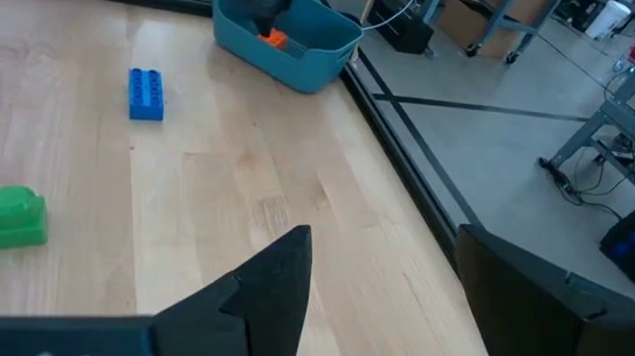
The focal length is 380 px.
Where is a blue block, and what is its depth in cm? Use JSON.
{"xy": [144, 79], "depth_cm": 40.5}
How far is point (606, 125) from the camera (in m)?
2.546
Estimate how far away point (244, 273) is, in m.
0.073
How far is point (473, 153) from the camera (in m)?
2.344
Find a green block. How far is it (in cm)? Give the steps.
Location: (9, 215)
Opposite edges: (3, 187), (11, 248)
Size in pixels = √((11 - 3)² + (248 - 187)²) = 62 px
Physical size ≈ 4.4 cm
Distance from the camera = focal length · physical size / size in pixels = 380 · 4.4 / 62 = 27.0 cm
